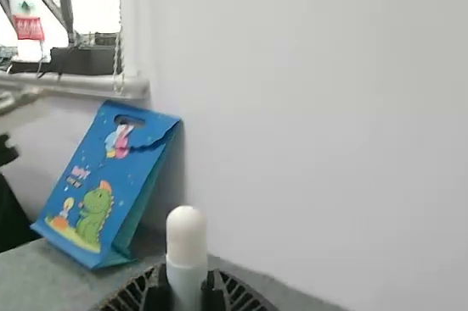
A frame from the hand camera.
Along whichever side is longest, how long is the blue gift bag (millimetres)? Digits only. -> 257
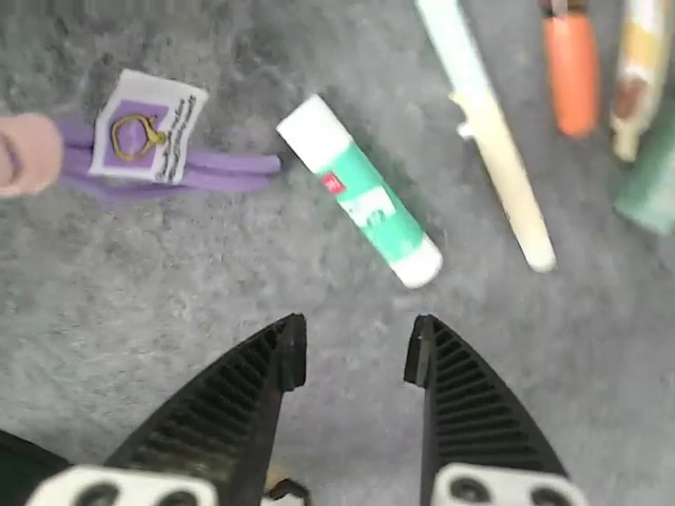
Along whichever side is longest, how long is the glue stick near (312,131) (millimetres)? Digits only. -> 85
